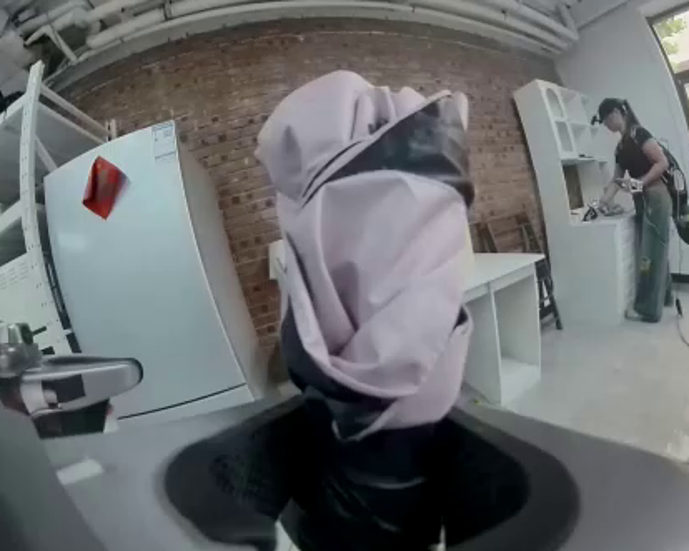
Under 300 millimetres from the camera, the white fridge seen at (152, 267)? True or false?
false
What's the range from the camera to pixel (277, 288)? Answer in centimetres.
roughly 130.6 centimetres
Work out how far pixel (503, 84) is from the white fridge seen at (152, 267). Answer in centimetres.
roughly 262.2 centimetres
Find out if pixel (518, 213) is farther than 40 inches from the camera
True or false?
true
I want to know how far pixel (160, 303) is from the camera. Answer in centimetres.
roughly 64.7 centimetres
